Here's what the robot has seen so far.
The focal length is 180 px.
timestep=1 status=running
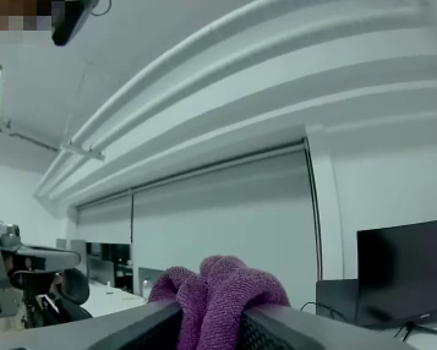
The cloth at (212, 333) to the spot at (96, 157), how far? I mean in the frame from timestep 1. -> 1.93 m
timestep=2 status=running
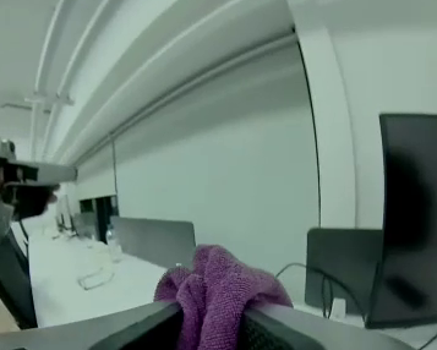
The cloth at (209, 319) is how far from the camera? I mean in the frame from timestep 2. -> 0.07 m
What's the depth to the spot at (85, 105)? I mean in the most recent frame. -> 1.46 m
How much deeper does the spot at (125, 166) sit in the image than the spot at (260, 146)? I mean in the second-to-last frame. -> 0.61 m
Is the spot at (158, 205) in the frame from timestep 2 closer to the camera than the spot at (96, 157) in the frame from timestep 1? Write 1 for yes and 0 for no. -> 1
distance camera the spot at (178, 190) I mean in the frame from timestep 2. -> 1.15 m
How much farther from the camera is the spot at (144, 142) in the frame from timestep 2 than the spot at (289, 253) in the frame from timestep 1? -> 0.38 m
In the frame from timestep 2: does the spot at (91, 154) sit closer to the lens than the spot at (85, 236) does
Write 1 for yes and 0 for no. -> 0
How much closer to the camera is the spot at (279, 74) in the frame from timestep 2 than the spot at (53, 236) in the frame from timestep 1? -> 1.79 m
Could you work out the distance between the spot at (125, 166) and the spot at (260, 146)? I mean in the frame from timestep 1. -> 1.39 m
